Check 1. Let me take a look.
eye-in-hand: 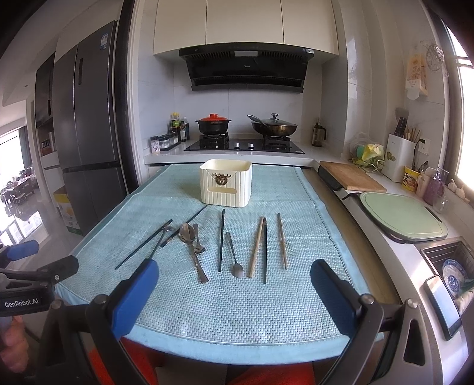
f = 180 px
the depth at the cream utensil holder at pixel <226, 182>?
around 57.5 centimetres
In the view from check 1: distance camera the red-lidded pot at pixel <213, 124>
around 117.7 centimetres
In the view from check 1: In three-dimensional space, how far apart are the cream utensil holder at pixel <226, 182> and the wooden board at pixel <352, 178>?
around 52.6 centimetres
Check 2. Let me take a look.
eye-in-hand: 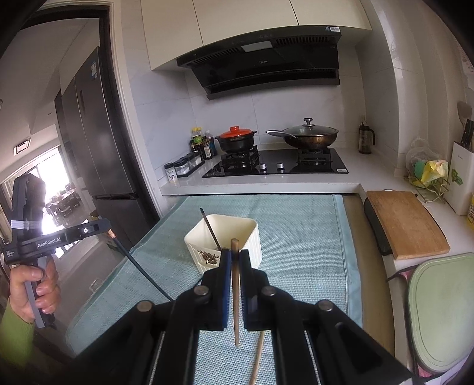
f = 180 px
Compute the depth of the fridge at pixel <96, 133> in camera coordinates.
around 93.2 centimetres
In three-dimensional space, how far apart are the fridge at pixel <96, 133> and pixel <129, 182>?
around 45.0 centimetres
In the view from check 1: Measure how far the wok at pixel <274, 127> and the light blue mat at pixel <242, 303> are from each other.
around 104.1 centimetres
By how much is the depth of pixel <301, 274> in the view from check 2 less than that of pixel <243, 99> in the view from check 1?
98.9 centimetres
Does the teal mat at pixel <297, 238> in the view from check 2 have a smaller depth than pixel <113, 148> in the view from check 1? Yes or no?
yes
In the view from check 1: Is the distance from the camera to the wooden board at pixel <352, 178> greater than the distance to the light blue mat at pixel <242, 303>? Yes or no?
yes
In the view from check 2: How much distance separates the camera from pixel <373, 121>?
around 82.7 centimetres
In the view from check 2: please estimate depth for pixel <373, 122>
around 82.7 centimetres
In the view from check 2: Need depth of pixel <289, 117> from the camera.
around 115.1 centimetres
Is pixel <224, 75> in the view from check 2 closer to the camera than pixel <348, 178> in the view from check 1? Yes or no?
no
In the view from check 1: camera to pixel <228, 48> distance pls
around 92.9 centimetres
